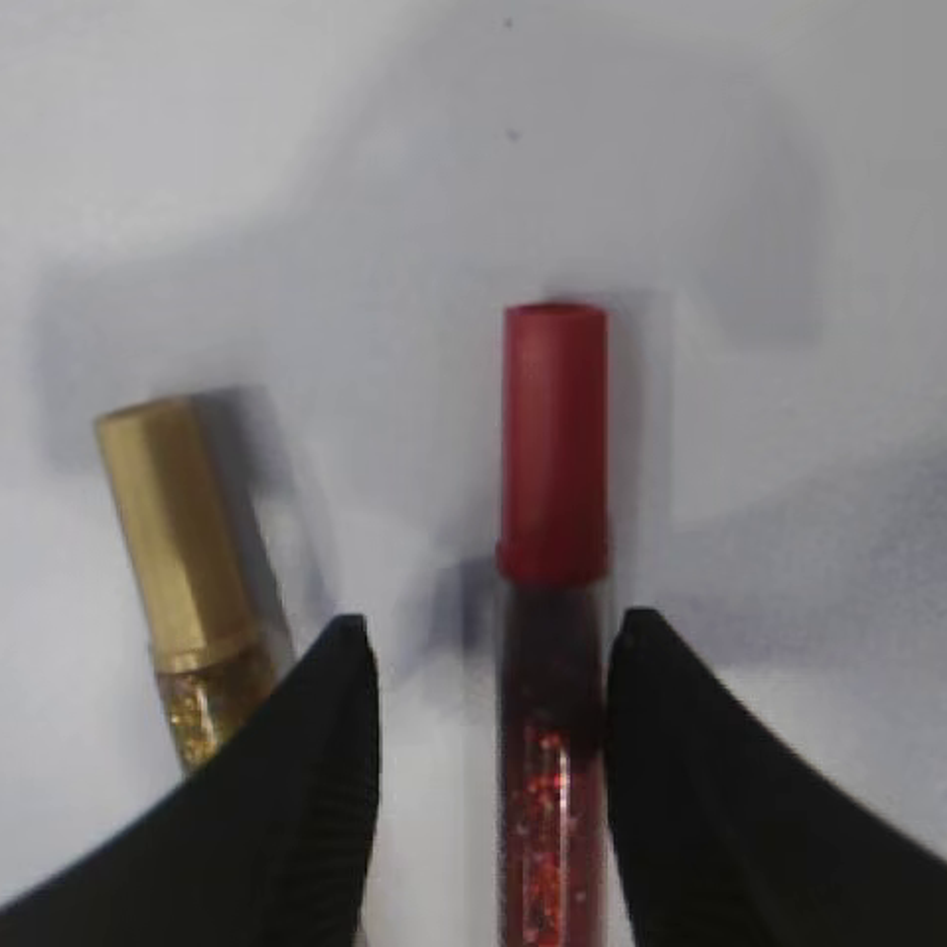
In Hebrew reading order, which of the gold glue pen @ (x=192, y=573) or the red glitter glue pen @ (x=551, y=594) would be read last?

the gold glue pen

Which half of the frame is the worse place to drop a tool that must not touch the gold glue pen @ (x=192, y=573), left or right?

left

